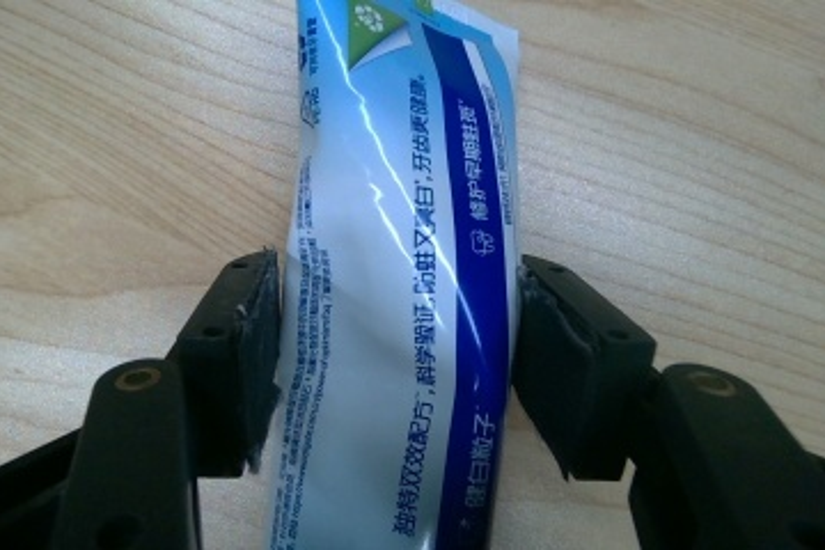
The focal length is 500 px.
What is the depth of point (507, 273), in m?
0.082
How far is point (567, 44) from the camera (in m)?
0.117
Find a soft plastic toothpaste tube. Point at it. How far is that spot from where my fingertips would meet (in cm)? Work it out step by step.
Where the fingertips would meet: pixel (391, 303), depth ≈ 11.2 cm
Soft plastic toothpaste tube: pixel (402, 257), depth ≈ 8.4 cm
Ahead = object depth - fingertip depth = 8.4 - 11.2 = -2.8 cm
Right of the fingertips ≈ 0.0 cm
Down from the fingertips ≈ -0.9 cm
Distance = √(ahead² + right² + down²) = √((-2.8)² + 0.0² + (-0.9)²) = 2.9 cm
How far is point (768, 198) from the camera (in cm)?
11.5
